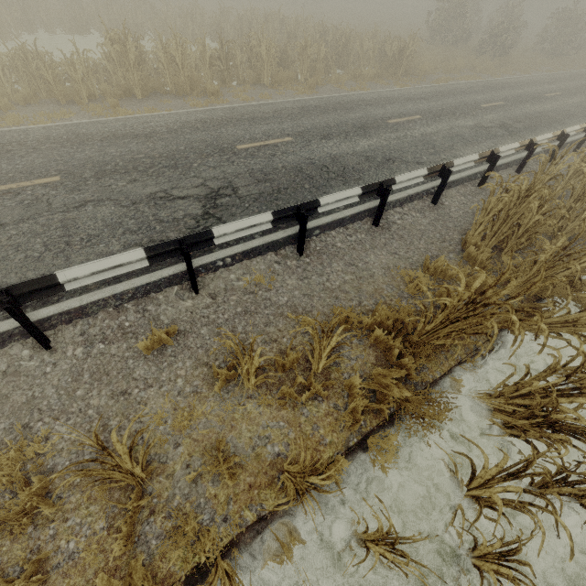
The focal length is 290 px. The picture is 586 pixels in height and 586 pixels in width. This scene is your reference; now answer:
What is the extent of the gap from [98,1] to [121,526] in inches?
1169

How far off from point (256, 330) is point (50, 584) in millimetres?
3082

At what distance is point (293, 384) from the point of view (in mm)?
3846

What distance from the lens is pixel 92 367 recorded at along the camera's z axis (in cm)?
377

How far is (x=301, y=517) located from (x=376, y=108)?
42.6ft

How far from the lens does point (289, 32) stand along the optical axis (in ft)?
57.8

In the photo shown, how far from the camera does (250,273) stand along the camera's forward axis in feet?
16.8

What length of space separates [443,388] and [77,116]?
40.3 ft

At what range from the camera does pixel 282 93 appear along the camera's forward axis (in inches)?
491

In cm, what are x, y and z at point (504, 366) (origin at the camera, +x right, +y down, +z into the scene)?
(358, 125, 497)

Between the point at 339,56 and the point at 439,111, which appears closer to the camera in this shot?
the point at 439,111

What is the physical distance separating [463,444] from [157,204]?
264 inches

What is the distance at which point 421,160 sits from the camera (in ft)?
27.8

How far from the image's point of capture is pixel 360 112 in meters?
10.9

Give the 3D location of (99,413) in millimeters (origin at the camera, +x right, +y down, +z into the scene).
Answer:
(-2251, 1400, 3406)

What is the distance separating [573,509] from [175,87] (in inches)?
633

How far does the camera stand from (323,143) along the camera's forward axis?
28.2 ft

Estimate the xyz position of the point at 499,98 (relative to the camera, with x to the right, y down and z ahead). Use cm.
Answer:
(987, -930, 1400)

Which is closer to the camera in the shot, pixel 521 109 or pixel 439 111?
pixel 439 111

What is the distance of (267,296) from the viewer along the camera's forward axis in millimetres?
4824

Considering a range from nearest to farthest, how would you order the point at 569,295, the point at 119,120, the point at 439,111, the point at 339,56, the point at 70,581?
the point at 70,581
the point at 569,295
the point at 119,120
the point at 439,111
the point at 339,56

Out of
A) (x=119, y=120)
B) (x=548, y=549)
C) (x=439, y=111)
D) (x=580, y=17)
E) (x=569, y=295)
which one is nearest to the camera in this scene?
(x=548, y=549)

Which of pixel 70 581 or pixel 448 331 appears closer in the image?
pixel 70 581
